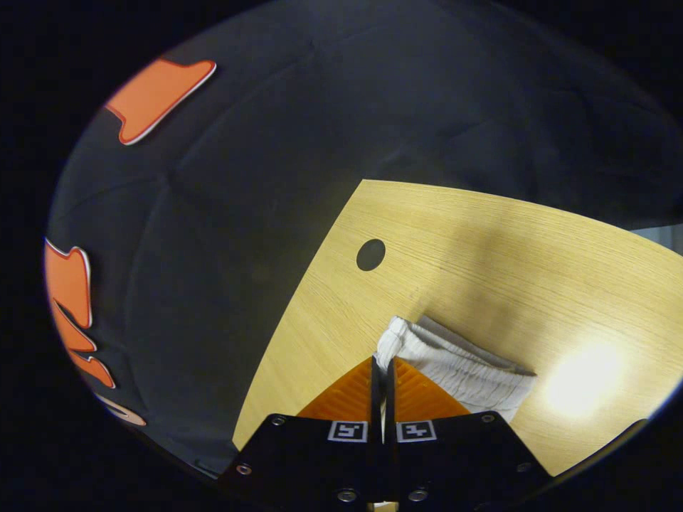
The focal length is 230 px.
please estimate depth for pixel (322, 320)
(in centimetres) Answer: Roughly 35.0 cm.
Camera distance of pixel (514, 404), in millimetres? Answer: Roughly 107 mm.
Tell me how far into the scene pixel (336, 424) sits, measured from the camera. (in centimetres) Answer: Roughly 6.3 cm.
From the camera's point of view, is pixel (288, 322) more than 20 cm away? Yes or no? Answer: Yes.
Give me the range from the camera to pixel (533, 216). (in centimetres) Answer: Roughly 17.8 cm.
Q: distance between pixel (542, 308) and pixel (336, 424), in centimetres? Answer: Roughly 19.8 cm.
